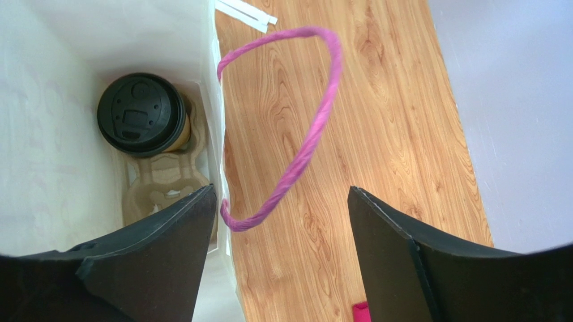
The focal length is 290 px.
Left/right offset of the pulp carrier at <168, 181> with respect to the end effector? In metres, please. 0.139 metres to the left.
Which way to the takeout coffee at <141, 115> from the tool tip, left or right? Left.
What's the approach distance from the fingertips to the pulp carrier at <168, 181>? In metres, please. 0.121 metres.
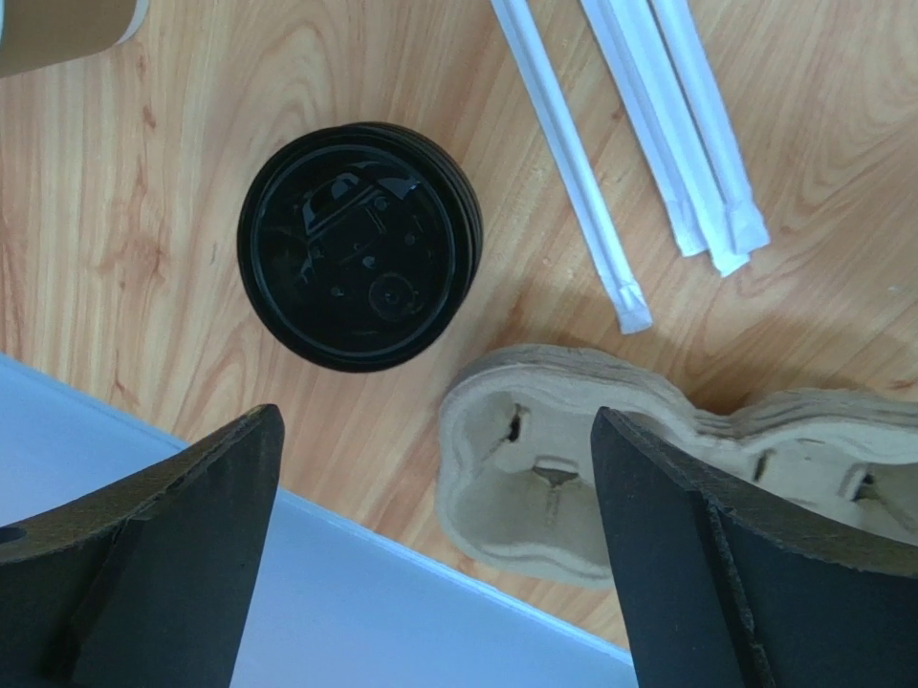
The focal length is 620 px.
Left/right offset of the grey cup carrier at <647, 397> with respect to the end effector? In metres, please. 0.076 metres to the right.
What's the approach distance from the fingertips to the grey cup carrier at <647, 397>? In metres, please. 0.052 metres.
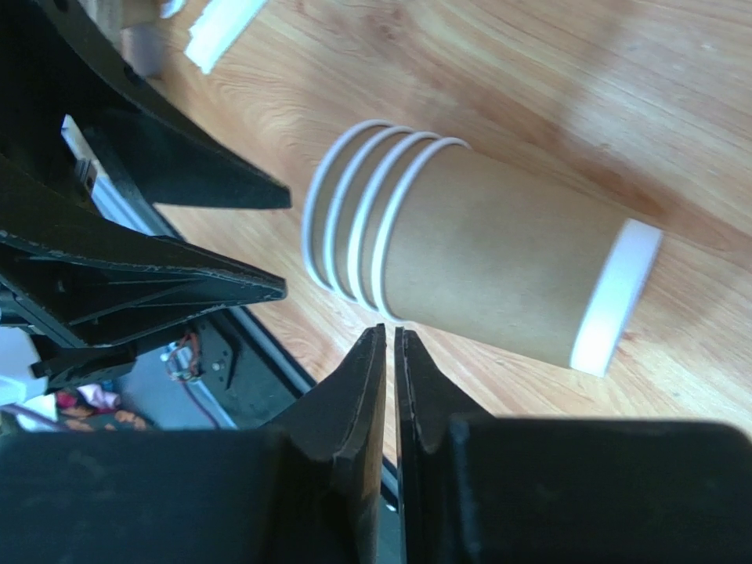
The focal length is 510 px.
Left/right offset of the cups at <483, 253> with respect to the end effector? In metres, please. 0.035 metres to the right.
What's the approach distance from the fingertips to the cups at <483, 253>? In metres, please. 0.044 metres.
